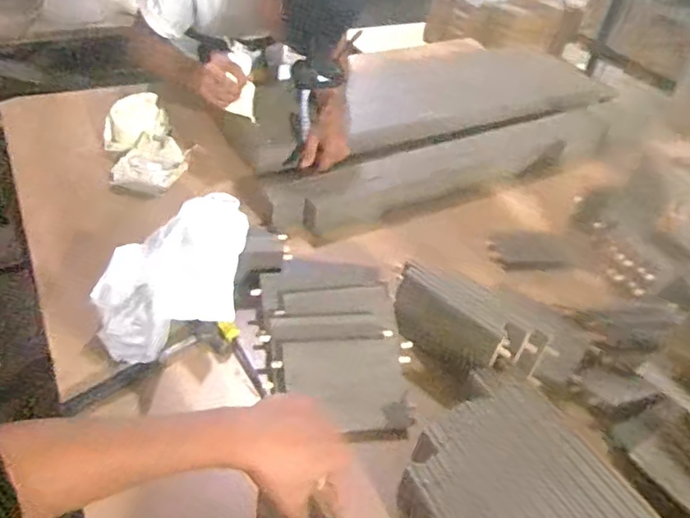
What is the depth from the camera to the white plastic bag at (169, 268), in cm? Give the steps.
Edges: (90, 302), (249, 223)
Real span across the line of sight: about 24.8 cm
Span in pixels = sqrt((249 - 90)^2 + (302 - 223)^2) = 178 px
Focal length: about 590 px
Distance = focal length * real span / span in pixels = 590 * 24.8 / 178 = 82.2 cm
